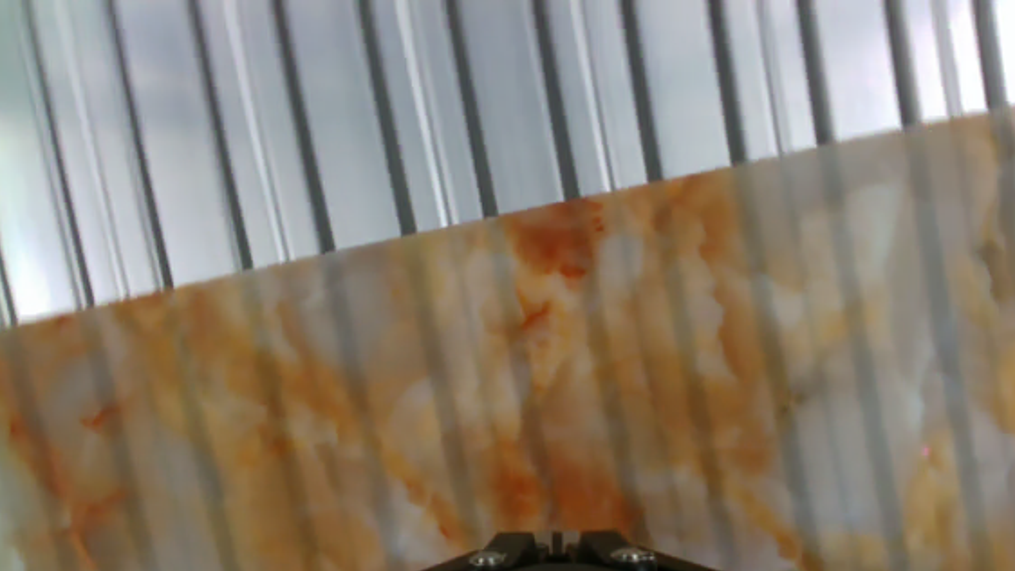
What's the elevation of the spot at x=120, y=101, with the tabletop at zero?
It's 0.000 metres up.
